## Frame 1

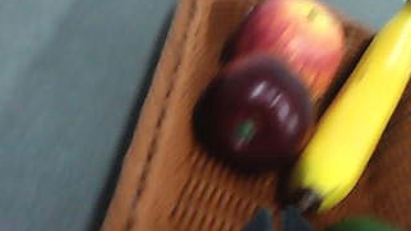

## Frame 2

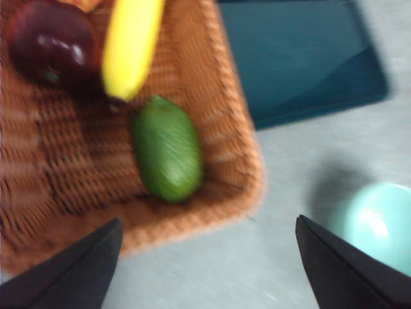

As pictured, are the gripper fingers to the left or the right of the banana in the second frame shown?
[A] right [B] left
A
